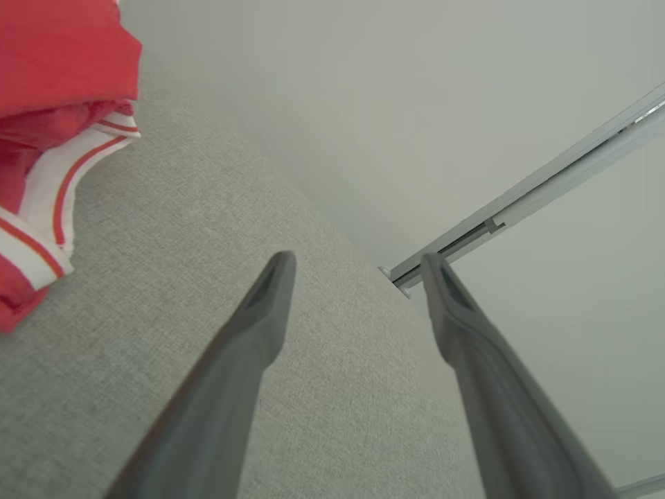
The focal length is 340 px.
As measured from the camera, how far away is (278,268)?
9.7 centimetres

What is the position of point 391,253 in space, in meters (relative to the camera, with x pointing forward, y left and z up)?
(0.764, -0.134, -0.009)

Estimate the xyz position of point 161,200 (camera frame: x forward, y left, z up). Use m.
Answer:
(0.253, 0.121, 0.035)

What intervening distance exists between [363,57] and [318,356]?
533 mm

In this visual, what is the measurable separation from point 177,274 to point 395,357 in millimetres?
221

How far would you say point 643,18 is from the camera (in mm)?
463

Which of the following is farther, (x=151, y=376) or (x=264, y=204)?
(x=264, y=204)

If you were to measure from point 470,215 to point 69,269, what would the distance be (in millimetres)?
663

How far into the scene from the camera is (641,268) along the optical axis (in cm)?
66.2

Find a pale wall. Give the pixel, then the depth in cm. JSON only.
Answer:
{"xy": [412, 104], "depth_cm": 60.6}

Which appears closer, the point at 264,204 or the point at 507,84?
the point at 264,204

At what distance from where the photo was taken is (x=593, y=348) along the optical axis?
0.777 m

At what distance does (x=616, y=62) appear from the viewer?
0.500 m

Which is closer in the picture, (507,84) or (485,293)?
(507,84)

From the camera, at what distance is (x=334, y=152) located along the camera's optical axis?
679 mm

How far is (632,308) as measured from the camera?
0.707 m

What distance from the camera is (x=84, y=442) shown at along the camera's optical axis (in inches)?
5.93

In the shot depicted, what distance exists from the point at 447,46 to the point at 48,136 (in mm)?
591
